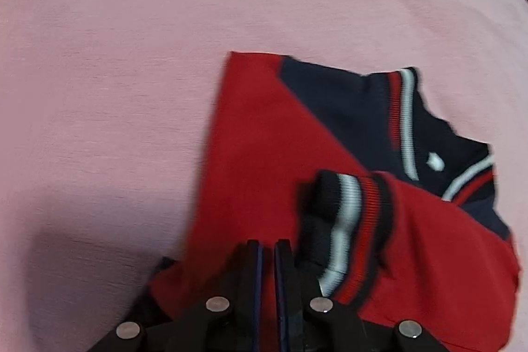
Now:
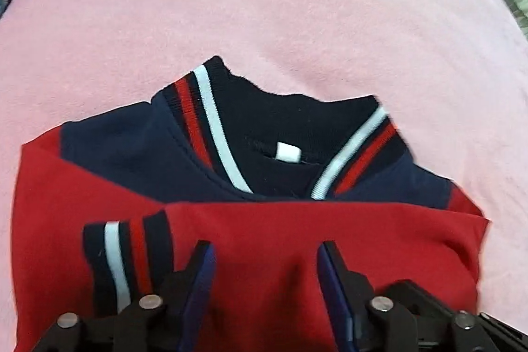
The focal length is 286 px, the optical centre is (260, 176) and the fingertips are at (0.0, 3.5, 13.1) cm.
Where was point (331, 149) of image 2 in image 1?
[455, 171]
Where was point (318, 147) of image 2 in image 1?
[448, 166]
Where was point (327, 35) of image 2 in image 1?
[461, 81]
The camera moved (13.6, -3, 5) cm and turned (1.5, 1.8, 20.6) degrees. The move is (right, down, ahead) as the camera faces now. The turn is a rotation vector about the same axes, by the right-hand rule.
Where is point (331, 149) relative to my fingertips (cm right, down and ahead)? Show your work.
Same point in image 1: (455, 171)
Lens distortion: too large to triangulate
Depth ≈ 14.4 cm
Right of the camera = (x - centre x) * depth / focal length = (331 - 260) * 14.4 / 286 = 3.6 cm
Down from the camera = (y - centre y) * depth / focal length = (149 - 176) * 14.4 / 286 = -1.4 cm
Offset = (right, down, depth) - fingertips = (3.6, -1.4, 14.4) - (0.0, 3.5, 13.1) = (3.6, -4.9, 1.3) cm
Is that point where the fingertips would close? no
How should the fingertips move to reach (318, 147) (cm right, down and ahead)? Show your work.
Same point in image 1: (448, 166)
Lens distortion: too large to triangulate
Depth ≈ 14.4 cm
Right of the camera = (x - centre x) * depth / focal length = (318 - 260) * 14.4 / 286 = 2.9 cm
Down from the camera = (y - centre y) * depth / focal length = (147 - 176) * 14.4 / 286 = -1.5 cm
Offset = (right, down, depth) - fingertips = (2.9, -1.5, 14.4) - (0.0, 3.5, 13.1) = (2.9, -5.0, 1.3) cm
Is that point where the fingertips would close? no
